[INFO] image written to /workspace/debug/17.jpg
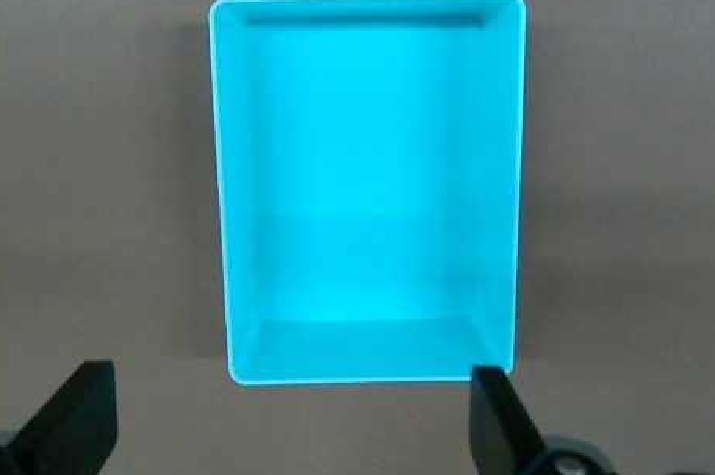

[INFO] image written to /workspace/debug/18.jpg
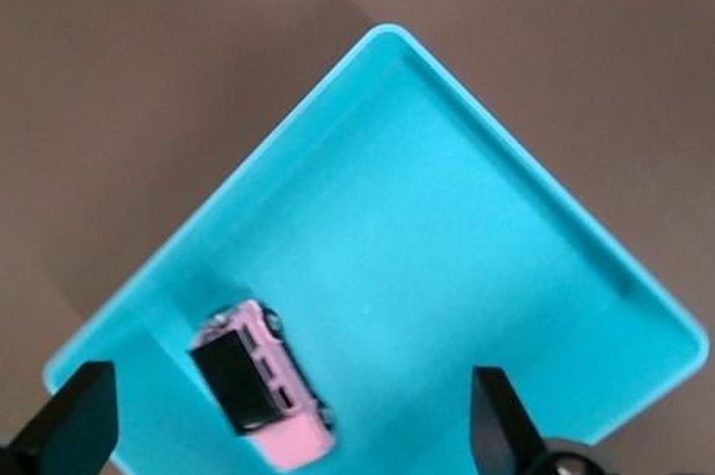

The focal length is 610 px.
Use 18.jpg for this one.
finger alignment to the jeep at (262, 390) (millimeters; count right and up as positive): (-38, -123)
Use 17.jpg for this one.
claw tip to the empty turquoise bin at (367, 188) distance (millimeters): 414
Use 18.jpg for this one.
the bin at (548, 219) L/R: right
